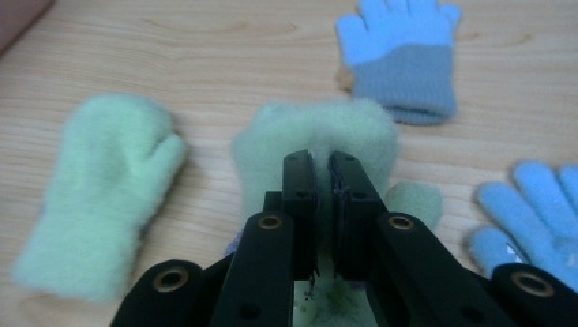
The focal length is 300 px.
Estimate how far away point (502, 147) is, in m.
0.166
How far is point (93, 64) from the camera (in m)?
0.237
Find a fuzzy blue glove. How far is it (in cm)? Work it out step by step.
Location: (396, 37)
Edge pixels: (344, 62), (451, 62)
Apparent size = 451 − 344 = 107 px
Actual size ≈ 6.8 cm
Depth = focal length × actual size / apparent size = 300 × 6.8 / 107 = 19.1 cm
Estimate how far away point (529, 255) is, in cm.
13.0
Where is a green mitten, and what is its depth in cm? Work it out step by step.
Location: (123, 150)
Edge pixels: (69, 296), (141, 99)
Apparent size = √((141 − 69)² + (296 − 99)²) = 210 px
Actual size ≈ 10.6 cm
Depth = focal length × actual size / apparent size = 300 × 10.6 / 210 = 15.1 cm
